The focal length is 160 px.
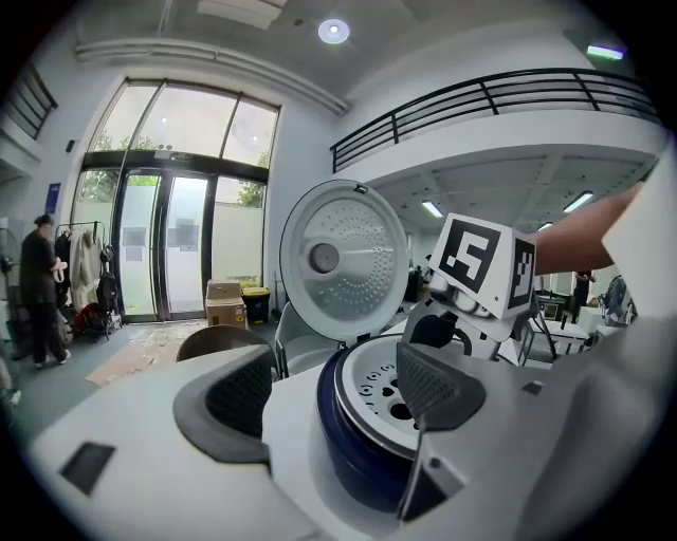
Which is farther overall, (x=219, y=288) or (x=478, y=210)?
(x=478, y=210)

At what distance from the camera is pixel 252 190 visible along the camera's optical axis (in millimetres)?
3002

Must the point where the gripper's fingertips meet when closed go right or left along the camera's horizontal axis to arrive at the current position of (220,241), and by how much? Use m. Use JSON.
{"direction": "left", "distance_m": 2.293}

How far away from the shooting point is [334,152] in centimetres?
375.5

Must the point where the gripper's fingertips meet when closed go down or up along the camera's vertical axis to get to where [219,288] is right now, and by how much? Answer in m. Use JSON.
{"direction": "down", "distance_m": 0.287}

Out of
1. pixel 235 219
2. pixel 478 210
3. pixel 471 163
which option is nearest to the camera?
pixel 471 163

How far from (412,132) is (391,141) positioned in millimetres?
431

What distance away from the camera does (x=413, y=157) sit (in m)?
2.067

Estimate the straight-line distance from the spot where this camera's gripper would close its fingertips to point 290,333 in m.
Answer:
1.183

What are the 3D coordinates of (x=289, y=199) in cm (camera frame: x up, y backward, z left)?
(150.6, -327.8, 106.5)

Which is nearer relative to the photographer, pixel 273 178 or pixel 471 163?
pixel 471 163

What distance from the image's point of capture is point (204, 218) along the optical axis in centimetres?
245.5

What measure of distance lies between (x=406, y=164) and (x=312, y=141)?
2.693 m

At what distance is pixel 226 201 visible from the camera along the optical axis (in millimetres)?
2704

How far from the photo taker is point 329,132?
12.243ft

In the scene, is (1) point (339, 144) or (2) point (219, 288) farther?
(1) point (339, 144)

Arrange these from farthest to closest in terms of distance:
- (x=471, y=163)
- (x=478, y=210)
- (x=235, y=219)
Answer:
1. (x=478, y=210)
2. (x=235, y=219)
3. (x=471, y=163)

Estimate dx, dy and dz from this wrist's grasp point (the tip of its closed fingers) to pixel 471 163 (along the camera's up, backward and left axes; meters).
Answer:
(1.848, -1.883, -2.258)

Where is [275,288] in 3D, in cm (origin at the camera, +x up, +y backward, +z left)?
(-38.6, -285.9, 115.9)

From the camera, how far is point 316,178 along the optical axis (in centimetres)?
365.0

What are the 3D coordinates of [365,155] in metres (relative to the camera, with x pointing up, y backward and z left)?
(2.475, -3.104, -0.597)

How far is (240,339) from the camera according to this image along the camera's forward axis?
931mm

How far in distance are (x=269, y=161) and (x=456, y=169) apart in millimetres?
3847

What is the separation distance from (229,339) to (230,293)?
184.9 centimetres

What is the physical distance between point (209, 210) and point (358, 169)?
118.58 inches

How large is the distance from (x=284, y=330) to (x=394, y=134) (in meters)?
3.582

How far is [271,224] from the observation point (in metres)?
3.076
